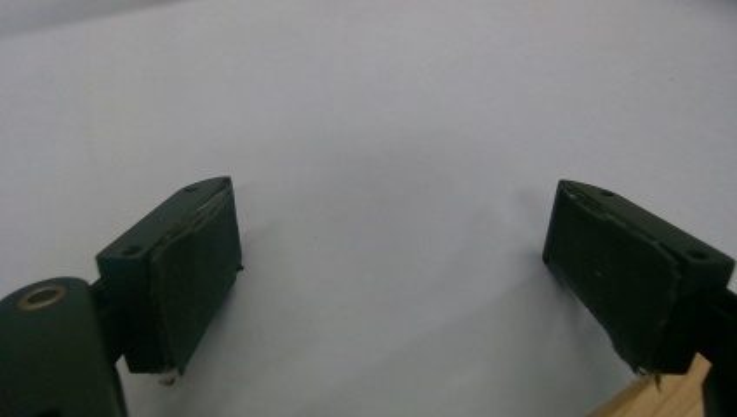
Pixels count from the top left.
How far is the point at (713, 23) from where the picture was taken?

0.176 metres from the camera.

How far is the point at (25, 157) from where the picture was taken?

0.123 metres from the camera.

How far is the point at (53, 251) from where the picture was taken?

0.105 metres from the camera.

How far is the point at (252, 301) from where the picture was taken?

0.099 metres from the camera.

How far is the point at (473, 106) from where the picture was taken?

0.141 metres from the camera.

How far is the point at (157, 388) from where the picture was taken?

0.083 metres from the camera.

